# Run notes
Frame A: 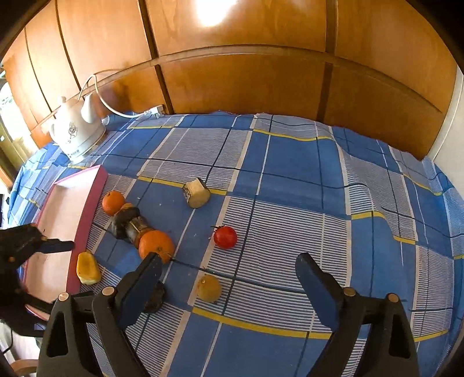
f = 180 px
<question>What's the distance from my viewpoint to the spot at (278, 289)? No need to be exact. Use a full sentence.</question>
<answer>The estimated depth of the spot at (278, 289) from the camera is 170 millimeters.</answer>
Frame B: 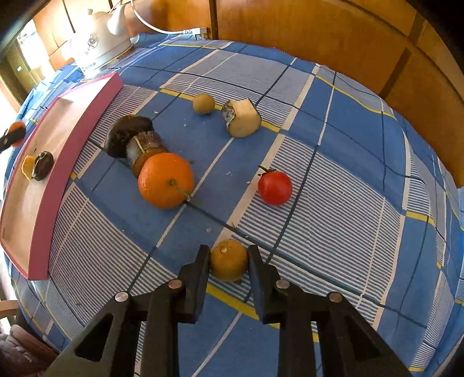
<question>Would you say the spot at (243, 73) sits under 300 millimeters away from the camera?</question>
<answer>yes</answer>
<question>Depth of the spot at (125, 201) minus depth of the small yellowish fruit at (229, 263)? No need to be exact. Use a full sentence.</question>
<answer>The distance from the camera to the spot at (125, 201) minus the distance to the small yellowish fruit at (229, 263) comes out to 36 millimeters.</answer>
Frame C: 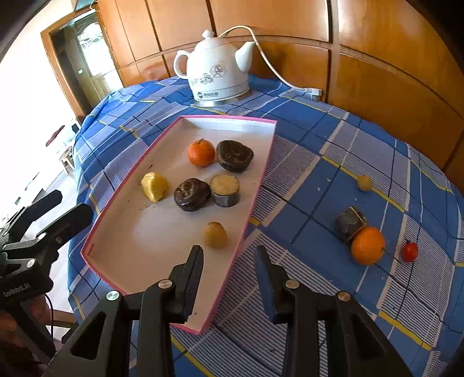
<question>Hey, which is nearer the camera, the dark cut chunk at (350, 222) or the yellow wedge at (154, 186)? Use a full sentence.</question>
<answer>Weighing the dark cut chunk at (350, 222) against the yellow wedge at (154, 186) for camera distance, the nearer is the dark cut chunk.</answer>
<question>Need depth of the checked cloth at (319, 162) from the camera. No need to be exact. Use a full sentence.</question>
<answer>The checked cloth at (319, 162) sits 241 millimeters from the camera.</answer>
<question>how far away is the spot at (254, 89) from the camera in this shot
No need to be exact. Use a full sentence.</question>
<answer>The depth of the spot at (254, 89) is 427 millimeters.</answer>
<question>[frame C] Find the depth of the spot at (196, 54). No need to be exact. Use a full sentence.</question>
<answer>The distance between the camera and the spot at (196, 54) comes out to 303 millimeters.</answer>
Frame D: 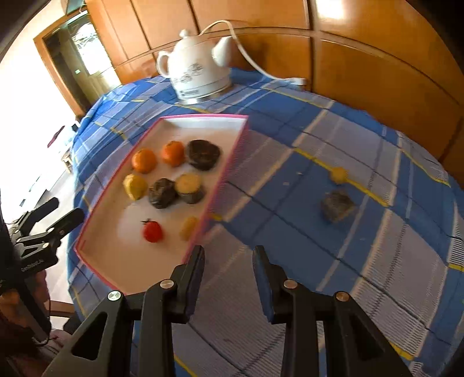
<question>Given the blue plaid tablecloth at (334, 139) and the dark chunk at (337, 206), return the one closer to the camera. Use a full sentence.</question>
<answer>Looking at the blue plaid tablecloth at (334, 139) and the dark chunk at (337, 206), the camera sits closer to the dark chunk.</answer>
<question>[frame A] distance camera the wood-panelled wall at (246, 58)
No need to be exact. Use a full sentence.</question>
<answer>The camera is separated from the wood-panelled wall at (246, 58) by 279 millimeters.</answer>
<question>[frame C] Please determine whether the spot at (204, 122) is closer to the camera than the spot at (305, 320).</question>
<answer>no</answer>
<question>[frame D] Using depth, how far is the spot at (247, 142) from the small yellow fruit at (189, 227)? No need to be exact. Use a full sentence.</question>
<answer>Measured in 3D, the distance from the spot at (247, 142) to the small yellow fruit at (189, 227) is 170 millimeters.</answer>
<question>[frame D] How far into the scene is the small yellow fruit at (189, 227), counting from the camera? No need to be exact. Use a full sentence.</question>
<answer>The distance between the camera and the small yellow fruit at (189, 227) comes out to 186 millimeters.</answer>
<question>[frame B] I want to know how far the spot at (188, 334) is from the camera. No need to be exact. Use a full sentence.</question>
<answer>The z-distance from the camera to the spot at (188, 334) is 102 millimeters.</answer>
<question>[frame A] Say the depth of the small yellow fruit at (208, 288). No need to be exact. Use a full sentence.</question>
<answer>In camera coordinates, the small yellow fruit at (208, 288) has a depth of 160 millimeters.</answer>
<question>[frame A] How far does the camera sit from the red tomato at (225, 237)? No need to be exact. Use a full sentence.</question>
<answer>From where the picture was taken, the red tomato at (225, 237) is about 193 millimeters away.</answer>
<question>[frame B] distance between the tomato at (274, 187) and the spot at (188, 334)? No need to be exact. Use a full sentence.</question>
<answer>The segment joining the tomato at (274, 187) and the spot at (188, 334) has a length of 126 millimeters.</answer>
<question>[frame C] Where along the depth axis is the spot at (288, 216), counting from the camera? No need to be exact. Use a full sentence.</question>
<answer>The camera sees the spot at (288, 216) at a depth of 201 millimeters.</answer>
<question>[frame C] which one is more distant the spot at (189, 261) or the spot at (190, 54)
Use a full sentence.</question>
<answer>Comparing the spot at (190, 54) and the spot at (189, 261), the more distant object is the spot at (190, 54).</answer>
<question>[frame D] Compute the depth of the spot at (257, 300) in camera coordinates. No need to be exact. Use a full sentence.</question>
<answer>The depth of the spot at (257, 300) is 159 millimeters.</answer>
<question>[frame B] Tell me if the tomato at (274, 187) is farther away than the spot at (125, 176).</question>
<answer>no</answer>
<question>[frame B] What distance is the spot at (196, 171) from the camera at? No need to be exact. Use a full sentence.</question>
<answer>The spot at (196, 171) sits 151 millimeters from the camera.</answer>
